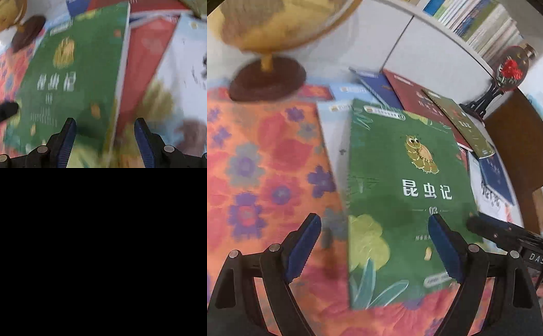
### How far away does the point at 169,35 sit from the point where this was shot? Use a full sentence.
Seen from the camera, the point at 169,35 lies at a depth of 153 millimeters.

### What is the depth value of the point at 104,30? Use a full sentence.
As far as I can tell, the point at 104,30 is 168 millimeters from the camera.

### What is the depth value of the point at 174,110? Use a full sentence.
The point at 174,110 sits 118 millimeters from the camera.

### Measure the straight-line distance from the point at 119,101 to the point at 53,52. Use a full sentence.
The direct distance between the point at 119,101 and the point at 53,52 works out to 130 millimeters.

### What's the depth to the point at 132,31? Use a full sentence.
From the lens, the point at 132,31 is about 172 millimeters away.

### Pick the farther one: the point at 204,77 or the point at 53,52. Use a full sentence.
From the camera's viewpoint, the farther of the point at 204,77 and the point at 53,52 is the point at 53,52.

